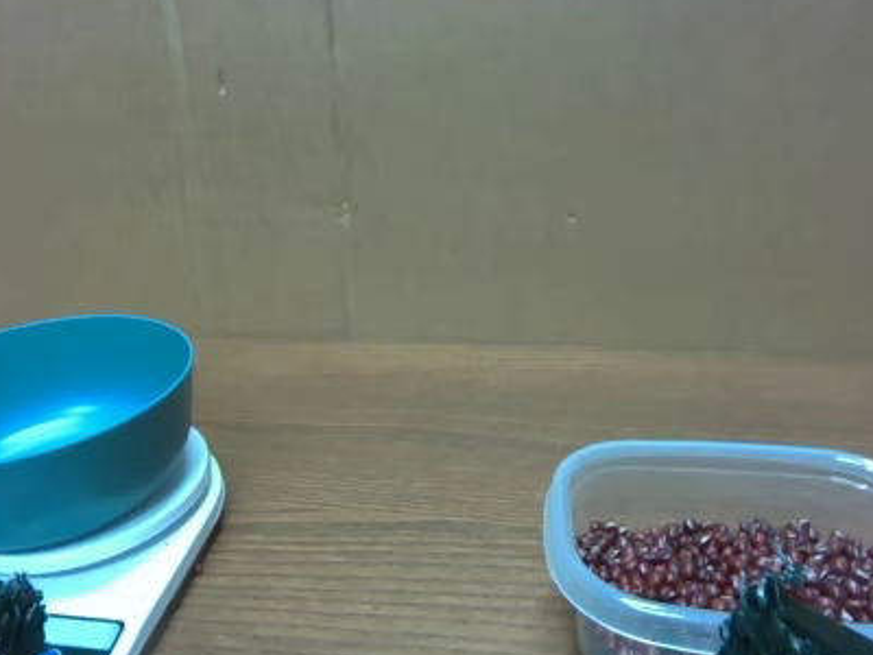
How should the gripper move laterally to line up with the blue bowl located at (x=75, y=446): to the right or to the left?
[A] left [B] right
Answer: A
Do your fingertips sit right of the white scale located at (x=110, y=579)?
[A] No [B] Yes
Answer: B
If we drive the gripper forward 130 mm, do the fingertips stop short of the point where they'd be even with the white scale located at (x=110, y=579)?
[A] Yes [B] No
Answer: A
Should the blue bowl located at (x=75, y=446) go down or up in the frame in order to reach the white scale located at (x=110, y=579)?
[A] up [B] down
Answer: B
